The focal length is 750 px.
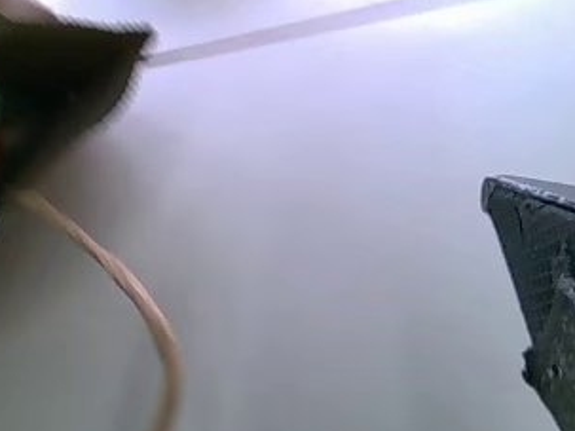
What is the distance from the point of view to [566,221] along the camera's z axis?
87 millimetres

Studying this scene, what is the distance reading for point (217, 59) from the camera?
298 mm

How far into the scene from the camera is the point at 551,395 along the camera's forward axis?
3.68 inches

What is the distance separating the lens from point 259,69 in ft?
0.940

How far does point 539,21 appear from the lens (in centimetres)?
25.7

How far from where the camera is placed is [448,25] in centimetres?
27.1
